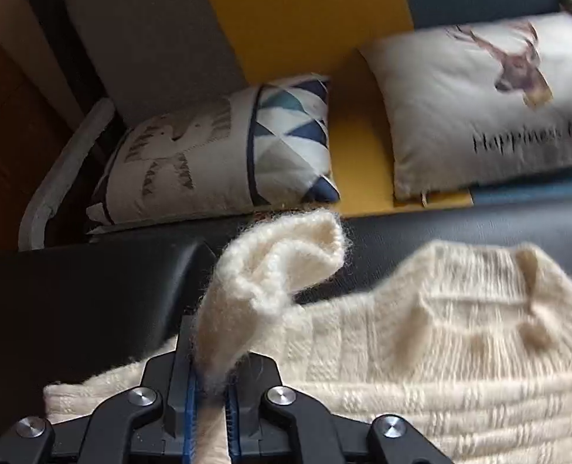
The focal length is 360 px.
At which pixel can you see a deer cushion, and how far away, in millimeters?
(504, 100), 442 millimeters

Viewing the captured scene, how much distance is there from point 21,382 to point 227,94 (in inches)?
25.88

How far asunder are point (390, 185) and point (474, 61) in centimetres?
25.0

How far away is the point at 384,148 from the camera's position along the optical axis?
23.70 inches

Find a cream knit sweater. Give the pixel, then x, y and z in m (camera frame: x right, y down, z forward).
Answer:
(480,375), at (0.121, 0.083, 0.181)

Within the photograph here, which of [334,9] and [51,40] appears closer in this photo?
[334,9]

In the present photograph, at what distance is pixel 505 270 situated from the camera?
219mm

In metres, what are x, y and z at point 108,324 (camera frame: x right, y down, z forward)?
(-0.174, 0.095, 0.320)

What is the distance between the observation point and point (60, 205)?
2.100 feet

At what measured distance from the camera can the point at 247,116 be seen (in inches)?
23.61

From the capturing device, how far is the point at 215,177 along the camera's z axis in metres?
0.564

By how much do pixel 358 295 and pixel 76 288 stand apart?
32.1 cm

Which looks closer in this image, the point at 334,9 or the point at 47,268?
the point at 47,268

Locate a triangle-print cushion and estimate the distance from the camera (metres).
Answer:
(217, 153), 0.575 metres

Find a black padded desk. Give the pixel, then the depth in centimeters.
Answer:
[52,304], 36.7 centimeters

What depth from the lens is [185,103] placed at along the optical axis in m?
0.778

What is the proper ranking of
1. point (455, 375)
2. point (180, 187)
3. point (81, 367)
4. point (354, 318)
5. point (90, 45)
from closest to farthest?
point (455, 375)
point (354, 318)
point (81, 367)
point (180, 187)
point (90, 45)

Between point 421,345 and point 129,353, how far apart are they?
24.2 cm

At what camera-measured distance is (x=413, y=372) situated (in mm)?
198

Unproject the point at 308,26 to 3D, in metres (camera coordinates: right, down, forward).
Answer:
(0.061, -0.395, 0.621)

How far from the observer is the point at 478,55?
0.463 meters
